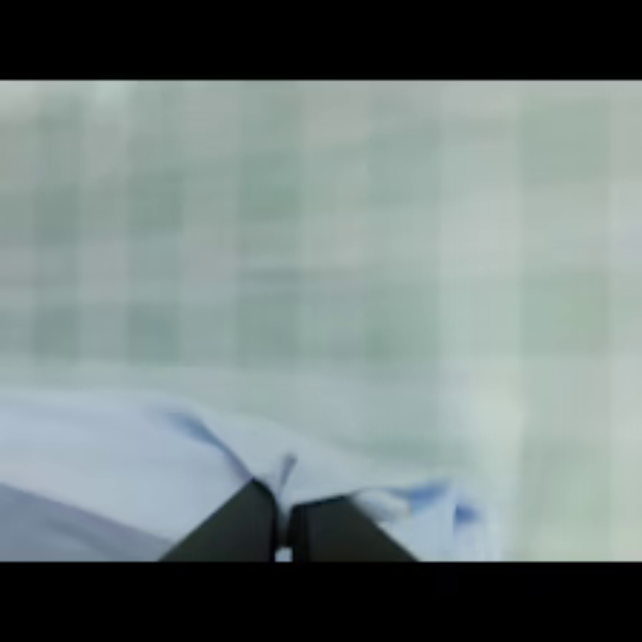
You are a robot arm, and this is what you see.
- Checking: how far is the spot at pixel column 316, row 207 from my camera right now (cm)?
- 37.4 cm
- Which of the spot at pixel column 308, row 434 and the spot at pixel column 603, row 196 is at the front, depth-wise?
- the spot at pixel column 603, row 196
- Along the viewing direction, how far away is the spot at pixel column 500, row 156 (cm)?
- 33.6 cm
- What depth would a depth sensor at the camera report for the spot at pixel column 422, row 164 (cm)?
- 35.1 cm
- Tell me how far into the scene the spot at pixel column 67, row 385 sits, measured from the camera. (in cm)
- 44.2 cm
